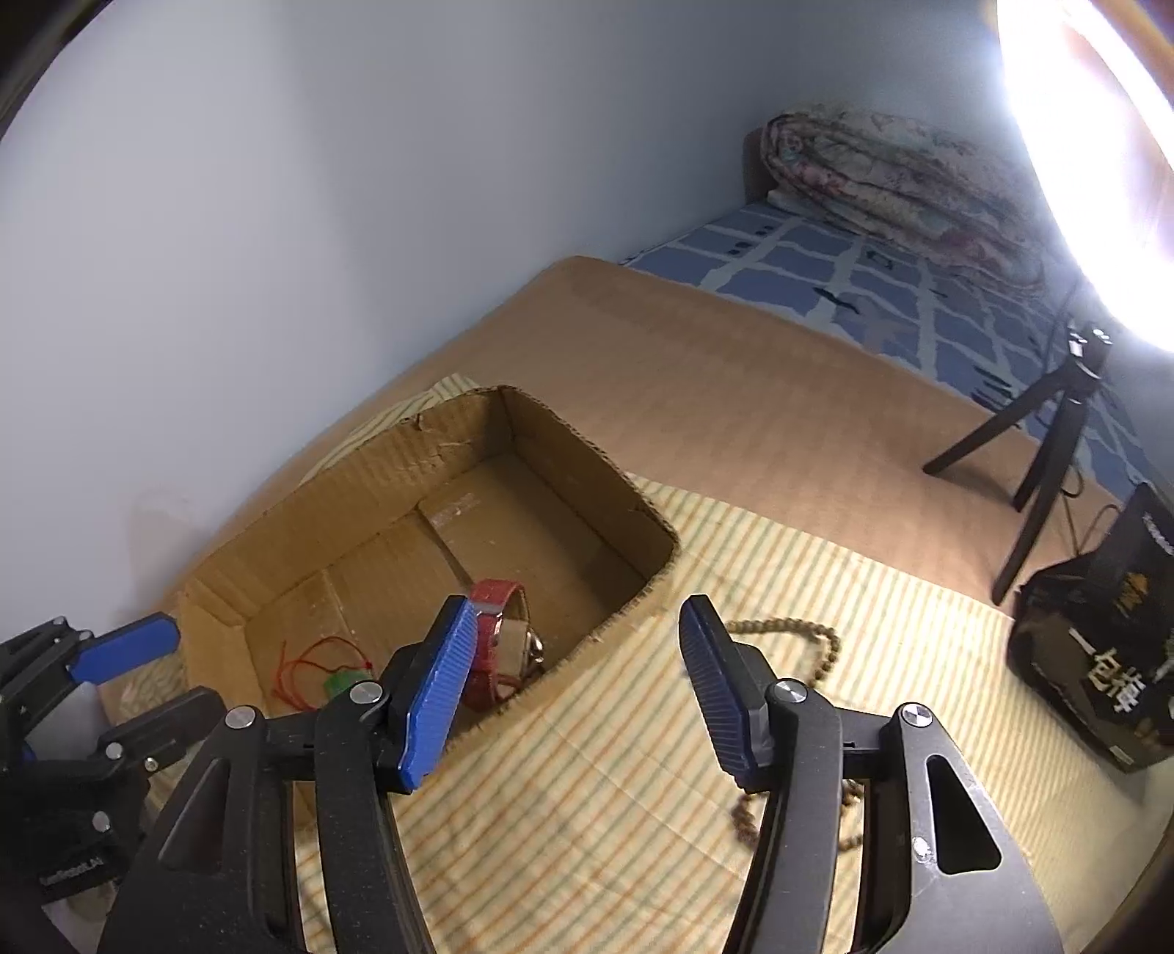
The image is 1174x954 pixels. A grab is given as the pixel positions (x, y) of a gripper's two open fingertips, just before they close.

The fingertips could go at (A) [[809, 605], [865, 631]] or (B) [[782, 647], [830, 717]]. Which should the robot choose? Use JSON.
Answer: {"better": "B", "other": "misses"}

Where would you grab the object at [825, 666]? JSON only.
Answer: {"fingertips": [[788, 665], [847, 679]]}

